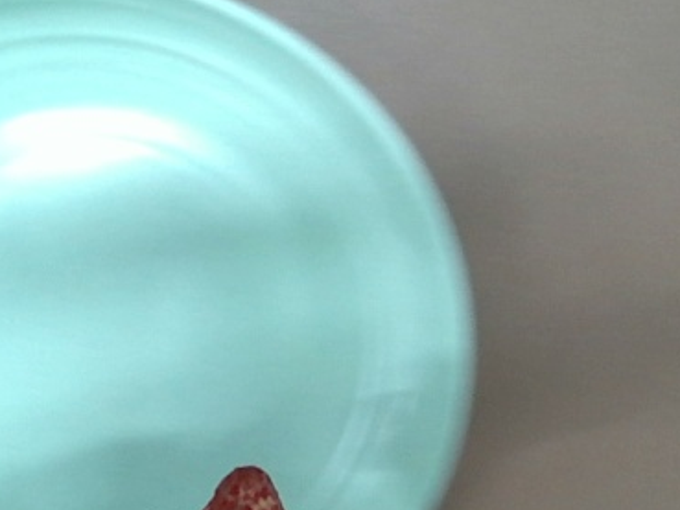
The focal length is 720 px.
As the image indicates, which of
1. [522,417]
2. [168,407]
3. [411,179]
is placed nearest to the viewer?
[411,179]

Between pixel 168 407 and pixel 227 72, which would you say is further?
pixel 168 407

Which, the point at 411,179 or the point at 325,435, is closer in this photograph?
the point at 411,179

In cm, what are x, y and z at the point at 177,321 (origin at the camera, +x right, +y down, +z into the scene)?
(-4.6, 1.9, 19.7)

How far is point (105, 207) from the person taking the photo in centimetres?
18.9

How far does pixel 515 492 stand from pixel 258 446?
84 millimetres

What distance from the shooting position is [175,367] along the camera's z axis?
0.653 feet

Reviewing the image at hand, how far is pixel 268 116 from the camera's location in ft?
0.61

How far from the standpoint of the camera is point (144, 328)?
0.643 ft

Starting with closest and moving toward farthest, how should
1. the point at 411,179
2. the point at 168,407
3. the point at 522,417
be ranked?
1. the point at 411,179
2. the point at 168,407
3. the point at 522,417

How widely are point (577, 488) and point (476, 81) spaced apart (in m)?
0.13

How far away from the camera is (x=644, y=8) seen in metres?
0.21

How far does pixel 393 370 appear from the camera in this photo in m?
0.20

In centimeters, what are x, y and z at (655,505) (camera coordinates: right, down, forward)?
(10.2, 8.2, 23.6)

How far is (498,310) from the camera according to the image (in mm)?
216

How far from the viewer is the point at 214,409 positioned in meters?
0.20

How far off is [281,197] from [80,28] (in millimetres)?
66

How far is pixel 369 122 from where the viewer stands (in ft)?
0.57

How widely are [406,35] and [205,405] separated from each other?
11.7 cm

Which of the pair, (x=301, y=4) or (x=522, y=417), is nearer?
(x=301, y=4)

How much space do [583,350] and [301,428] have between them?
8.9 centimetres

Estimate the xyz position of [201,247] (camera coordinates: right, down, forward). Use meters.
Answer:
(-0.038, -0.002, 0.194)

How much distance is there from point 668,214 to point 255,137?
0.12 metres
